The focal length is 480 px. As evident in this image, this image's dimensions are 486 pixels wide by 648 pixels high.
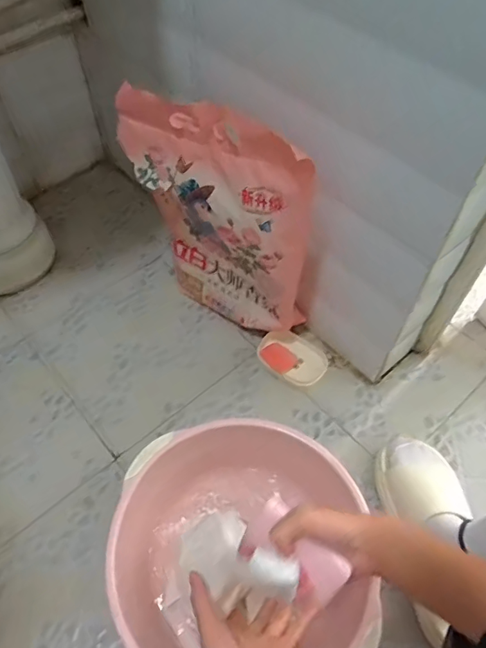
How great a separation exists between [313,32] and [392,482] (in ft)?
1.874

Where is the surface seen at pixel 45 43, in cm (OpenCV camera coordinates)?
(-37.0, -52.7, 89.4)

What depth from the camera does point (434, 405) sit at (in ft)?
2.676

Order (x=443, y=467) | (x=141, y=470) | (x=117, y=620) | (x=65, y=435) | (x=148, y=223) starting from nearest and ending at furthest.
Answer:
(x=117, y=620) < (x=141, y=470) < (x=443, y=467) < (x=65, y=435) < (x=148, y=223)

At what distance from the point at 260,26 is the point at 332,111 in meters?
0.130

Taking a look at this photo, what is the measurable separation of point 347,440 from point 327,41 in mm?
554

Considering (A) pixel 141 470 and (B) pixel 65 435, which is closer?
(A) pixel 141 470

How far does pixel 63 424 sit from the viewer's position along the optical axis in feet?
2.594

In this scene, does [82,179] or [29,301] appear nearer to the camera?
[29,301]

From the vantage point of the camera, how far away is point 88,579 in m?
0.635

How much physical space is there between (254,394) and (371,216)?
0.345 m

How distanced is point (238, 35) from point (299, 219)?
23.3 centimetres

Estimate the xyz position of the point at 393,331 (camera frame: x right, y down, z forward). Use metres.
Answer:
(0.225, 0.011, 0.710)

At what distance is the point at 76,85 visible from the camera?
3.259 feet

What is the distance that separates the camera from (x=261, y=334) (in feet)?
2.832

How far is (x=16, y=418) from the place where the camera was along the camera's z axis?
0.788m

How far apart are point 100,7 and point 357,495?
89.2 cm

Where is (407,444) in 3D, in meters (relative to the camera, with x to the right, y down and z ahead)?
(0.244, 0.179, 0.707)

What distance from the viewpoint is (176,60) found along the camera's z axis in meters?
0.724

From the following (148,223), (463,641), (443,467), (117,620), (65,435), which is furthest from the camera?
(148,223)

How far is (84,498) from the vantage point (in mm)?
712

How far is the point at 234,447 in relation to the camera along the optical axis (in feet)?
2.170

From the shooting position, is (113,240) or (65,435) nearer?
(65,435)
